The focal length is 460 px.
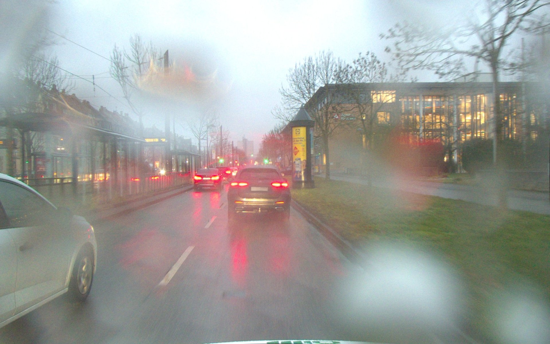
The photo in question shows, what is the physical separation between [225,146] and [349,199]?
26.1 feet

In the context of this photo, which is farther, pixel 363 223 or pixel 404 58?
pixel 404 58

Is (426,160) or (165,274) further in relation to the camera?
(426,160)

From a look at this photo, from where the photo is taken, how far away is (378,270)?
6.84 m

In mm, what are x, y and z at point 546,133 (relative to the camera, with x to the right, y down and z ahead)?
(15693, -2006, 27193)

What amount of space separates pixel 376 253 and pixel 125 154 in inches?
638

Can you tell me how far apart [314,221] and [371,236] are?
12.4 feet

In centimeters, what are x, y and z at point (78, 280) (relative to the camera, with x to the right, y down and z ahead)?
(-219, 115, 503)

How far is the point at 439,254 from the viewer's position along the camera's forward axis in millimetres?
7062

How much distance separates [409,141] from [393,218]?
4091cm

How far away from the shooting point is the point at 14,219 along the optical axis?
3969 millimetres

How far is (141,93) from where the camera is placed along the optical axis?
23.7 metres

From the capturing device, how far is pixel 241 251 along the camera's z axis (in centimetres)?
1266

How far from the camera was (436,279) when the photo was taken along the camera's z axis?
574 centimetres

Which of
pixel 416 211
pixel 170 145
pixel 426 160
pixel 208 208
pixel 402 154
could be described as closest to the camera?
pixel 208 208

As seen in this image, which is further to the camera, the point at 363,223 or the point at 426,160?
the point at 426,160

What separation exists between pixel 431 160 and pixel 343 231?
142ft

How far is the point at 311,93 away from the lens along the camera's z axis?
3670cm

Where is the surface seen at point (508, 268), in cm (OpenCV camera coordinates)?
(295, 122, 596)

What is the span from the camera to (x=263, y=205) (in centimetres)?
1286

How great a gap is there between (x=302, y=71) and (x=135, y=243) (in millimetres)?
28698

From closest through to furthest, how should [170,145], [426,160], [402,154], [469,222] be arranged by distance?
[469,222], [170,145], [426,160], [402,154]

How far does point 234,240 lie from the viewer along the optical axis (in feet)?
41.8
